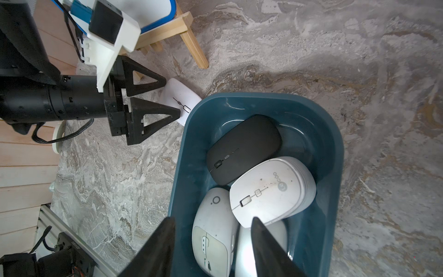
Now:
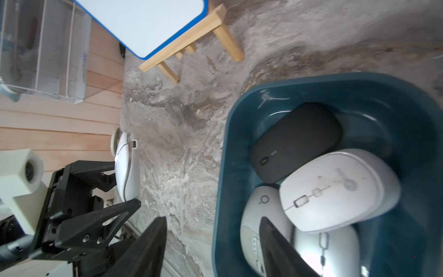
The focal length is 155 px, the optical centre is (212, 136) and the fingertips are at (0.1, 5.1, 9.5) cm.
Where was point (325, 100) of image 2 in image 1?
[270, 114]
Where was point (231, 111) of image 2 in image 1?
[191, 115]
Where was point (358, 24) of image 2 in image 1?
[298, 56]
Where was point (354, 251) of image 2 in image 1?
[283, 242]
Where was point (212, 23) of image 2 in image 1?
[178, 27]
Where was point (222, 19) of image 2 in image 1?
[188, 25]
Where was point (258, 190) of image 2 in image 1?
[211, 192]
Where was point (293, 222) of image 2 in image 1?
[238, 219]
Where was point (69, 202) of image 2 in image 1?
out of view
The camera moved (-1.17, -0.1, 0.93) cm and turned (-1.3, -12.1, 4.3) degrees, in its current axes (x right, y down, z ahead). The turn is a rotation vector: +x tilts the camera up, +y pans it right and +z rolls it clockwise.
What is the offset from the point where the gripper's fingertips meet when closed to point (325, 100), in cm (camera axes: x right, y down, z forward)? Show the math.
Match in image 1: (270, 114)
Lens distortion: small
With the camera's turn undone = (270, 114) rotated by (1.3, 12.1, -4.3) degrees = (309, 102)
Shift in x = 309 − 325 = -16 px
Pixels from centre = 309 − 212 = 97 px
Depth = (focal length × move right − pixels from centre × move ahead) / shift = (155 × (-1.17) − 97 × 0.93) / (-16) = (-181.35 − 90.21) / (-16) = -271.56 / (-16) = 17.0 cm
Right of the camera ≈ 12.5 cm
Down from the camera ≈ -3.7 cm
Offset = (right, down, depth) − fingertips = (12.5, -3.7, 17.0) − (0.1, 5.1, 9.5) = (12.4, -8.8, 7.5) cm
Between the fingers? no
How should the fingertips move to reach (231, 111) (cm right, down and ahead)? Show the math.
Match in image 1: (191, 115)
Lens distortion: small
With the camera's turn undone = (191, 115) rotated by (1.3, 12.1, -4.3) degrees = (222, 112)
Shift in x = 222 − 231 = -9 px, too small to triangulate
Depth by eye ≈ 19.5 cm
Right of the camera ≈ 2.4 cm
Down from the camera ≈ -2.9 cm
Offset = (right, down, depth) − fingertips = (2.4, -2.9, 19.5) − (0.1, 5.1, 9.5) = (2.3, -8.0, 10.0) cm
Between the fingers? no
